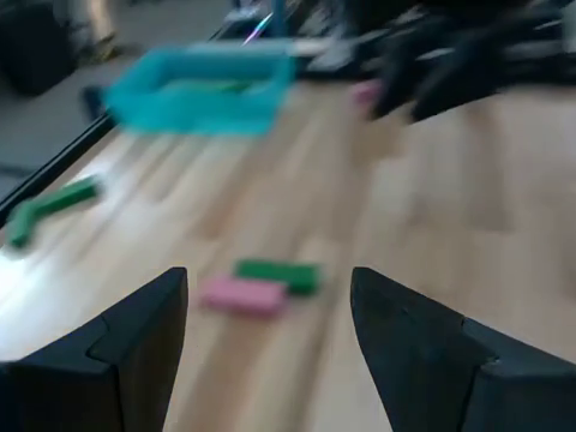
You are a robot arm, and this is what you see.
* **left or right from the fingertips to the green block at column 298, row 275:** right
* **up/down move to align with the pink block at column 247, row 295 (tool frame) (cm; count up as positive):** -12
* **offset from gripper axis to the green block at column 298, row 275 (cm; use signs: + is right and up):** 4, -10
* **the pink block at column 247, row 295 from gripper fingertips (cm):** 22
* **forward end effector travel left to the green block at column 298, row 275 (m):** 0.20
